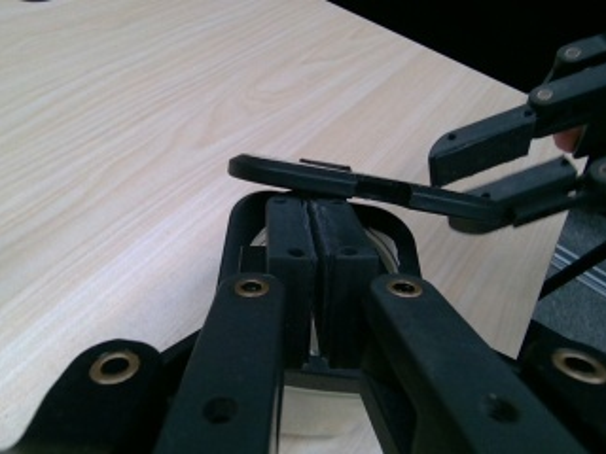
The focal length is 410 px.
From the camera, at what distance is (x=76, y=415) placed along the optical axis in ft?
0.16

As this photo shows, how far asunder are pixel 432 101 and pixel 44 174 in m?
0.33

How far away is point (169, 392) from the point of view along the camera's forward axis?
62 millimetres

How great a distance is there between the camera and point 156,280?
0.730ft

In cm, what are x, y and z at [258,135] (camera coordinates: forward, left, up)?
(31.6, 3.5, 7.1)

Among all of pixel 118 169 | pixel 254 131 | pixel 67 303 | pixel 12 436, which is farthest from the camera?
pixel 254 131

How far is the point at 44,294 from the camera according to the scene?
0.672 feet

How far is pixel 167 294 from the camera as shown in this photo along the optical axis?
0.22m

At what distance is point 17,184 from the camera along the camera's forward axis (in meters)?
0.24

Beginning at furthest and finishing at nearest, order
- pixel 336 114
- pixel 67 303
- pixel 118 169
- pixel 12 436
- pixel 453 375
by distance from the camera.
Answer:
pixel 336 114
pixel 118 169
pixel 67 303
pixel 12 436
pixel 453 375

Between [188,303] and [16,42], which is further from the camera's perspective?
[16,42]

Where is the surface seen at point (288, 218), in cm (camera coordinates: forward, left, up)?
(9.8, 0.4, 0.2)

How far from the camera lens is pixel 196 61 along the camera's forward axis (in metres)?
0.36

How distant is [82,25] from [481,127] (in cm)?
37.3

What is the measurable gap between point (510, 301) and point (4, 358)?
280 millimetres

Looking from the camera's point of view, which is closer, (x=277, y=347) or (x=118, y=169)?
(x=277, y=347)

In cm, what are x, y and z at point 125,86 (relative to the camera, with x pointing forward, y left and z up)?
(32.2, 14.3, 11.4)

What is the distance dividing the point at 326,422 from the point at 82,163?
0.717 feet

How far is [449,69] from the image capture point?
1.438 ft

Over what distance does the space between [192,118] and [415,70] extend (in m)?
0.24

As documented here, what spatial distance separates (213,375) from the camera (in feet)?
0.18

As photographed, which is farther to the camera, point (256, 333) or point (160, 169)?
point (160, 169)

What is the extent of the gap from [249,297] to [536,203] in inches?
4.59
